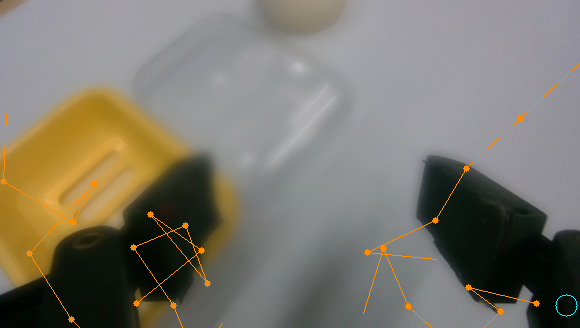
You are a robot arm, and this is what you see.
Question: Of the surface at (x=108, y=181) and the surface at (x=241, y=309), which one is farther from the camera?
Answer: It would be the surface at (x=108, y=181).

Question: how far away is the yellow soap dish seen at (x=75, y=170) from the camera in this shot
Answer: 18.3cm, roughly.

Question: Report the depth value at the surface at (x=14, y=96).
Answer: Maybe 23.5cm.

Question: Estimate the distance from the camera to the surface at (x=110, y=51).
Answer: The surface at (x=110, y=51) sits about 24.6cm away.

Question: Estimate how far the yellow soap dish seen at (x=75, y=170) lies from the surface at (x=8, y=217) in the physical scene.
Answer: Estimated: 4.0cm.

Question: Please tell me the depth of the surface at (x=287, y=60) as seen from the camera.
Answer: It's 21.8cm away.

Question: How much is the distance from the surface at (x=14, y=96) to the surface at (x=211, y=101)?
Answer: Just about 16.7cm.

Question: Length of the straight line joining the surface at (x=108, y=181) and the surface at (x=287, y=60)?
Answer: Looks like 14.4cm.

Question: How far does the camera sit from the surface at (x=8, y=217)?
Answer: It's about 16.2cm away.

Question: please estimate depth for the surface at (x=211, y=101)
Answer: Approximately 20.9cm.

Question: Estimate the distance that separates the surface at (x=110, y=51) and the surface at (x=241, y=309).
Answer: roughly 23.2cm

